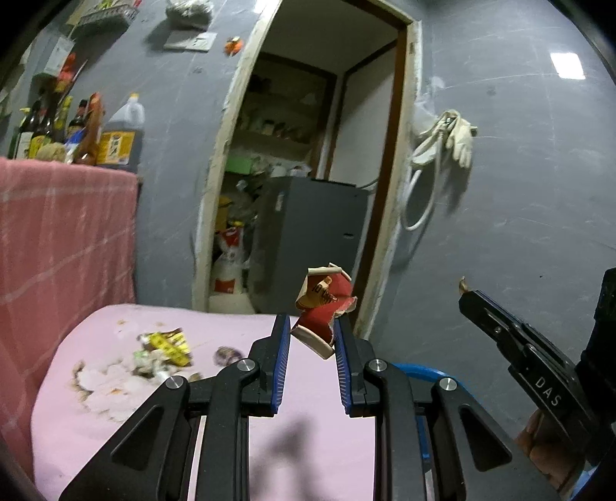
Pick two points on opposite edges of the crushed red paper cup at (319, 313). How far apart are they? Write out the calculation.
Real span ~ 4.8 cm
Opposite edges: (305, 344), (341, 267)
Apparent span = sqrt((341 - 305)**2 + (344 - 267)**2) = 85 px
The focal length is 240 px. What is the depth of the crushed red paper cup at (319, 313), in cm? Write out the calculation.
Distance from the camera = focal length * real span / apparent span = 240 * 4.8 / 85 = 13.6 cm
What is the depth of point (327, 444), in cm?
18.3
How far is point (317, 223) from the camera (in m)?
1.21
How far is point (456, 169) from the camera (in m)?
0.76
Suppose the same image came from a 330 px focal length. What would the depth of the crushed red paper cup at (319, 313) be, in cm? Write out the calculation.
Distance from the camera = focal length * real span / apparent span = 330 * 4.8 / 85 = 18.6 cm
